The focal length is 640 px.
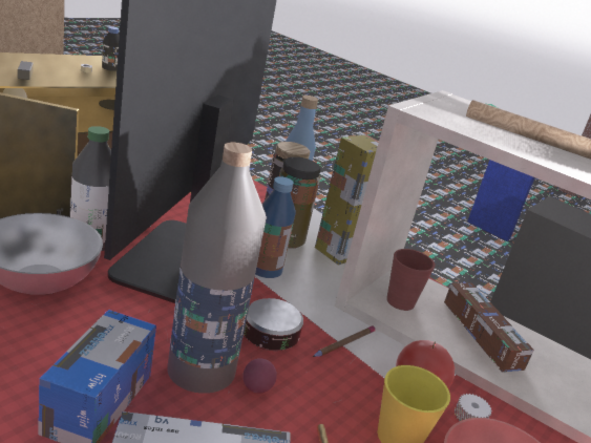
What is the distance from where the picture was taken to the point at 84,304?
90.5cm

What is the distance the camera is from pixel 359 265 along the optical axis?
3.225 ft

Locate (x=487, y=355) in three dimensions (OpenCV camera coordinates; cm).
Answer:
(28.9, 20.1, 94.9)

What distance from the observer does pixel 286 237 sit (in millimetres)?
1028

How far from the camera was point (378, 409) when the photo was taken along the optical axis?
2.714 ft

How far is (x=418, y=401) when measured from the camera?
797 mm

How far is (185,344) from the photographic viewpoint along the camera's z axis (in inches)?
30.25

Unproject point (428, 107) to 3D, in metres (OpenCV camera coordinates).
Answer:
(0.190, -0.162, 0.903)

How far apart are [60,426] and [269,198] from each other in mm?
463

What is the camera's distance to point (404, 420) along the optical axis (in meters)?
0.733

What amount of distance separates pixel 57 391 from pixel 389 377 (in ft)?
1.233

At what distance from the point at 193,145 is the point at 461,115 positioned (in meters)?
0.382

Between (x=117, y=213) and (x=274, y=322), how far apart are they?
277 millimetres

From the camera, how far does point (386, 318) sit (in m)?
0.985

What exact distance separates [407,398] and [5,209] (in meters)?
1.458

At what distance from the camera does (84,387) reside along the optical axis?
658 millimetres

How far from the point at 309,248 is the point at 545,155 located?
1.594 feet

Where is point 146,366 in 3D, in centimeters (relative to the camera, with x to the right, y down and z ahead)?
(-18.0, 17.6, 77.8)
